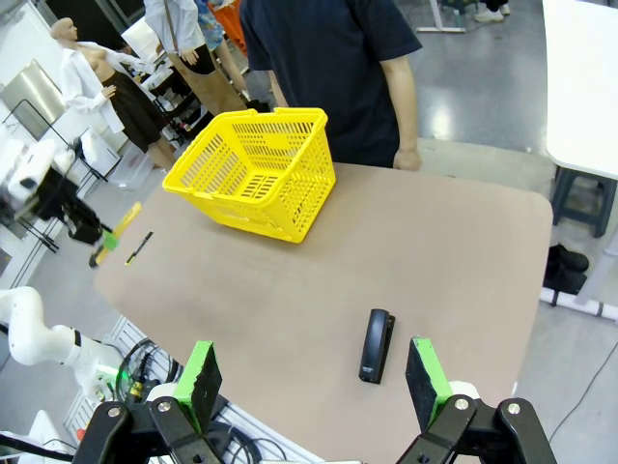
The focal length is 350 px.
Compute the depth of the person at [333, 68] in camera coordinates. Reply in plain English.
The estimated depth of the person at [333, 68] from the camera is 78.1 cm.
Distance of the spot at pixel [346, 375] from the lens? Reply in plain English.
Judging by eye, the spot at pixel [346, 375] is 56.1 cm from the camera.
does the spot at pixel [553, 394] exceed 60 cm in distance from the camera
Yes
Along the viewing direction, how far away is the spot at pixel [403, 130]? Reply in plain English.
In this image, the depth of the spot at pixel [403, 130] is roughly 90.7 cm.
Camera distance of the spot at pixel [96, 319]? Reply in plain English.
Measured from the camera, the spot at pixel [96, 319] is 236.1 cm away.
How far back from the lens is the spot at pixel [29, 412]? Reply in plain English.
Measured from the camera, the spot at pixel [29, 412] is 211.8 cm away.
